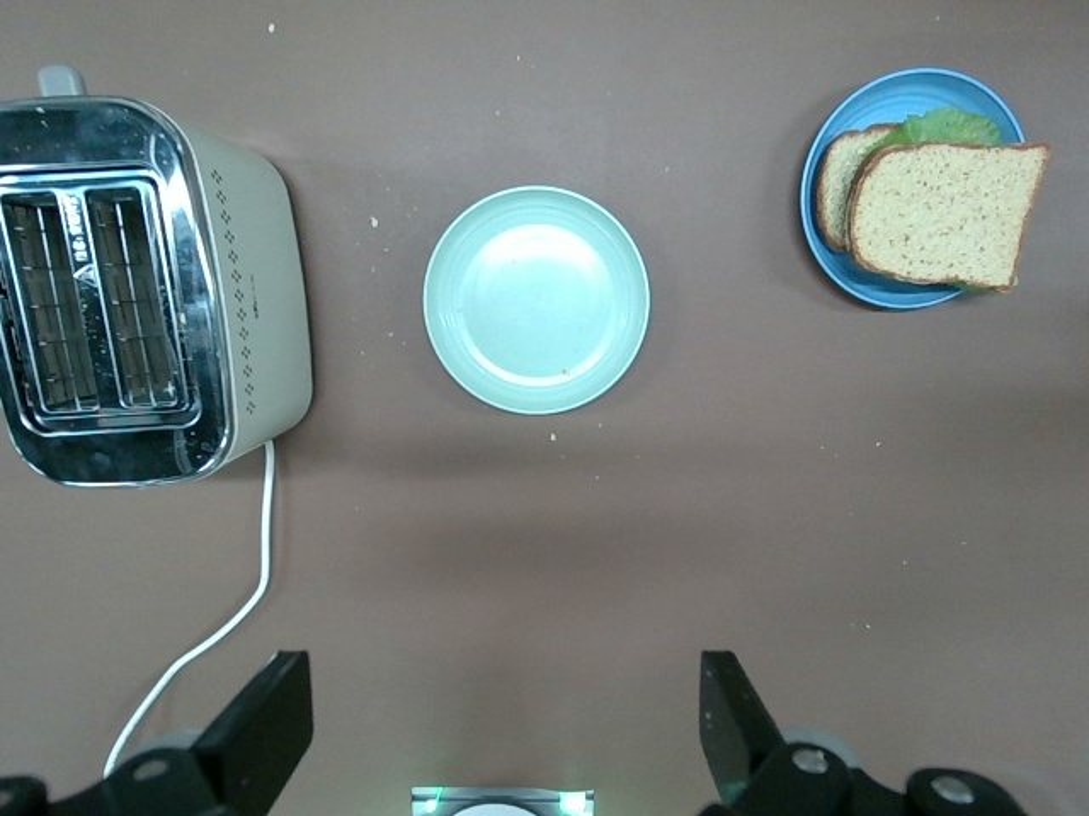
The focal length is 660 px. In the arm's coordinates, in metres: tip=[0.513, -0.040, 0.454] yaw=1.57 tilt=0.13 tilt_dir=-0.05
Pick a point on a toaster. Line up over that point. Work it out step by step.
Toaster: at (157, 339)
Where the gripper would land: (541, 374)
Offset right in the image ≈ -0.266 m
Offset up in the image ≈ 0.054 m
Image right, in the arm's axes = (cos(yaw), sin(yaw)) = (cos(1.57), sin(1.57)) = (0.001, 1.000)
Image up, in the arm's axes = (-sin(yaw), cos(yaw)) = (-1.000, 0.001)
Move = offset right × image right + offset up × image up = -0.266 × (0.001, 1.000) + 0.054 × (-1.000, 0.001) = (-0.054, -0.266) m
Target = tip + move = (0.513, -0.040) + (-0.054, -0.266) = (0.459, -0.306) m
Length of the move = √((-0.054)² + (-0.266)²) = 0.271 m
Lined up before the move (within 0.02 m)? 0.271 ≥ 0.02, so no
